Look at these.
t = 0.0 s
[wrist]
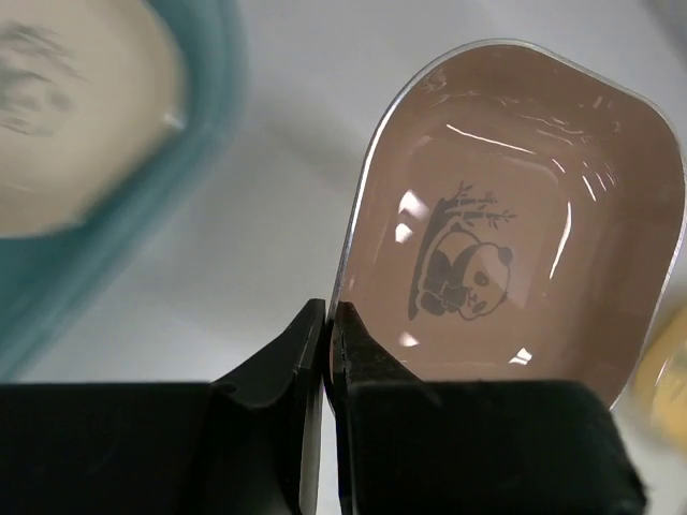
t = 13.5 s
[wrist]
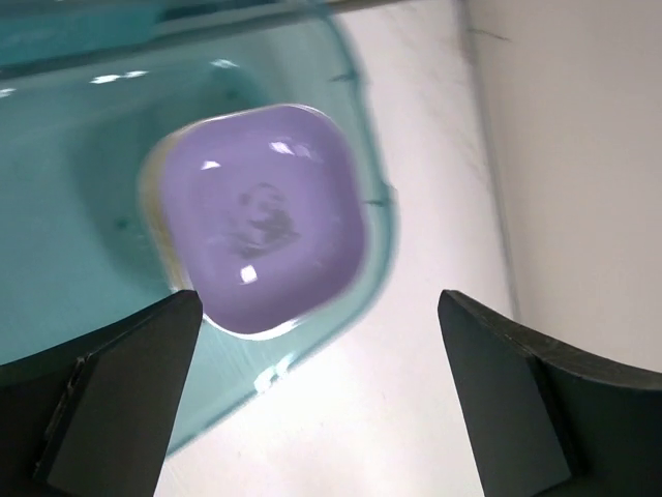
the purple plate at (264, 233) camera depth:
0.307 m
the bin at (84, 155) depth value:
0.265 m
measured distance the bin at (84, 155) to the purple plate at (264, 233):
0.130 m
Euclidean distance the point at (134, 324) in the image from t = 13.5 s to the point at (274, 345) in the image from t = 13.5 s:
0.273 m
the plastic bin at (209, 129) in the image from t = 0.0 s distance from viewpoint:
0.271 m
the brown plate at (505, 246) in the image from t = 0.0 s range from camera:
0.182 m
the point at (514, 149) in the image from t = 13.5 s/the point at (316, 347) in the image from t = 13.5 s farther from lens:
The point at (514, 149) in the image from t = 13.5 s
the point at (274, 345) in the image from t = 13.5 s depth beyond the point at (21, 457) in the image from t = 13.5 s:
0.307 m
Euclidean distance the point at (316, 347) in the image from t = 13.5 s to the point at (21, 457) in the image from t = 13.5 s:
0.343 m
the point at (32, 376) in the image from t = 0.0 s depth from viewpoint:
0.265 m
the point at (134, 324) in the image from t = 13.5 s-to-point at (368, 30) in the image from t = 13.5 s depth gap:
0.290 m
